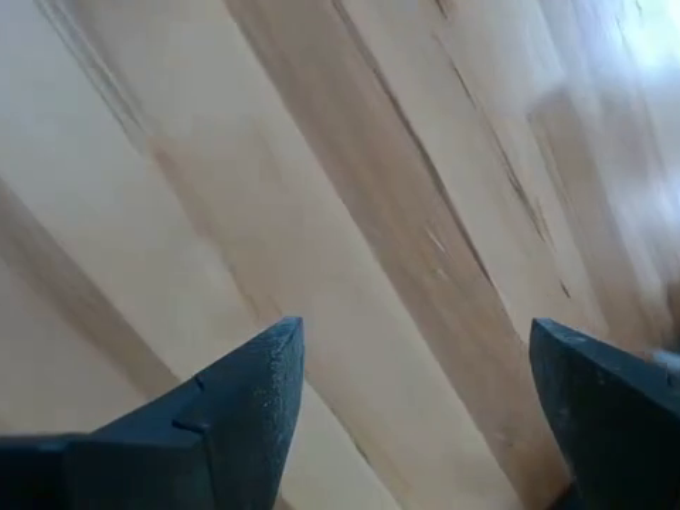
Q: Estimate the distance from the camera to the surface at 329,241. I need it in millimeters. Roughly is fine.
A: 184 millimeters.
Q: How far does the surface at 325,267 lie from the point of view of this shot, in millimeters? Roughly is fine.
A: 185 millimeters.
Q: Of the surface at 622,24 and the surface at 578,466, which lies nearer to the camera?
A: The surface at 578,466.
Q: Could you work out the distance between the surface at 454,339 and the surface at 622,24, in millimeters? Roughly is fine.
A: 185 millimeters.
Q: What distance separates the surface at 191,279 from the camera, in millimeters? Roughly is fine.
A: 168 millimeters.
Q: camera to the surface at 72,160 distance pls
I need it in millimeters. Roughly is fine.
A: 150 millimeters.
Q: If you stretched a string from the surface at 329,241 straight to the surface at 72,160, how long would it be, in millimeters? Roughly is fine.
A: 90 millimeters.
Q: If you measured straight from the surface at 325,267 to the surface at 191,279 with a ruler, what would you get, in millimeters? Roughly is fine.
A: 50 millimeters.
